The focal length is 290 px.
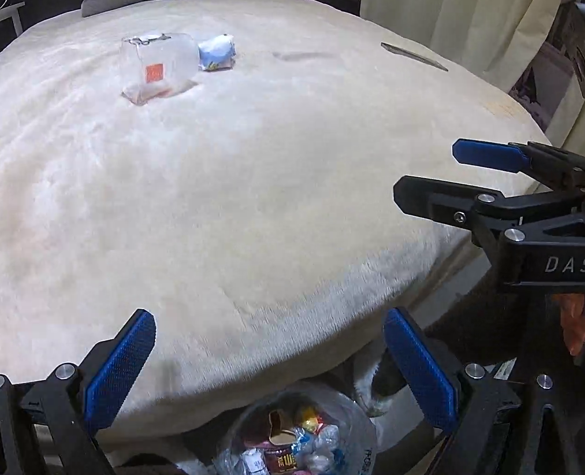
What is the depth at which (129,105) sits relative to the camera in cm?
22.3

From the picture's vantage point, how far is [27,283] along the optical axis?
0.385 ft

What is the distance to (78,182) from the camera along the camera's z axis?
6.19 inches

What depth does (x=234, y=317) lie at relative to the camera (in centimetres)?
15.3

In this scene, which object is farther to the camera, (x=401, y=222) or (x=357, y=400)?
(x=357, y=400)

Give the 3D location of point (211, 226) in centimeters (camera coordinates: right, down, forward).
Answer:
(-5.0, -0.7, 17.1)

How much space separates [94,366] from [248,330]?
96 millimetres

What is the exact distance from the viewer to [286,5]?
0.740m

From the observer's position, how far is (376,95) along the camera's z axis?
0.999ft

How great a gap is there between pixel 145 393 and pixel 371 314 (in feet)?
0.536

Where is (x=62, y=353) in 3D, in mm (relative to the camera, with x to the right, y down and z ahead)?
(-125, 65, 111)

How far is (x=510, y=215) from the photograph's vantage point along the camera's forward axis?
7.8 cm

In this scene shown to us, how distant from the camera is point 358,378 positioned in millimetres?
437

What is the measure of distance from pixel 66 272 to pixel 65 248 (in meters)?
0.016

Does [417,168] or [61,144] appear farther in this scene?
[417,168]

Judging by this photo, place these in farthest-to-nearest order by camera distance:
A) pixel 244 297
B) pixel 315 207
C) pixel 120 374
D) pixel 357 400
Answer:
pixel 357 400 > pixel 315 207 > pixel 244 297 > pixel 120 374

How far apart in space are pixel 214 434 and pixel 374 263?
1.325 feet

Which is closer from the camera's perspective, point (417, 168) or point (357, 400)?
point (417, 168)

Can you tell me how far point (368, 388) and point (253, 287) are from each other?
0.376 metres

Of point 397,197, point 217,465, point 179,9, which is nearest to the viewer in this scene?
point 397,197

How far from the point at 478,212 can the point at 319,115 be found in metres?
0.191

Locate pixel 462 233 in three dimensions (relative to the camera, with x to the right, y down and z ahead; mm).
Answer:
(166, -4, 245)

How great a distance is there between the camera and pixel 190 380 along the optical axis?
5.39 inches
